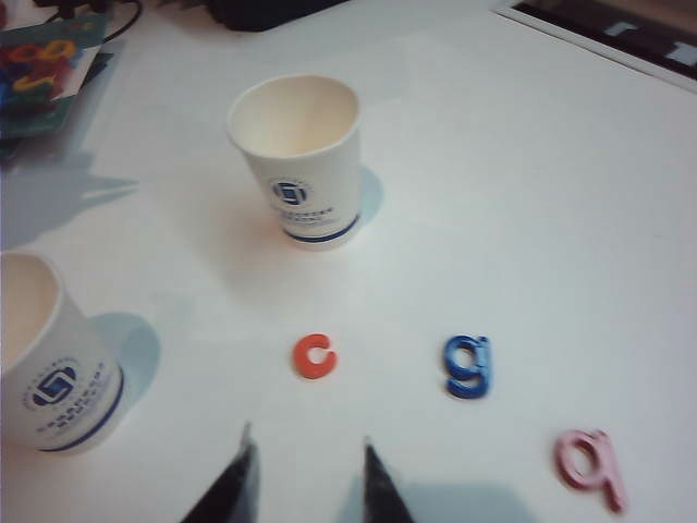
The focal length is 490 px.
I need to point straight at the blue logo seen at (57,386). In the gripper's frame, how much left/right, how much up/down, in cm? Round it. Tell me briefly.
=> Go 12 cm left and 7 cm down.
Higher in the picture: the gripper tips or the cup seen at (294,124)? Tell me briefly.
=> In the picture, the cup seen at (294,124) appears higher than the gripper tips.
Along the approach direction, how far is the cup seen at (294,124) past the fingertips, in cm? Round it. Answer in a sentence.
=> In the gripper's forward direction, the gap from the tips to the cup seen at (294,124) measures 23 cm.
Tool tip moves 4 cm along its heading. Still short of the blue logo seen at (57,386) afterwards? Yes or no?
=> yes
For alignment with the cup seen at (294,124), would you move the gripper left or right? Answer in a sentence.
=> In this image, the cup seen at (294,124) sits on the gripper's left.
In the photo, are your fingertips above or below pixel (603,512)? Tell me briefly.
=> The fingertips appear above pixel (603,512) in the photo.
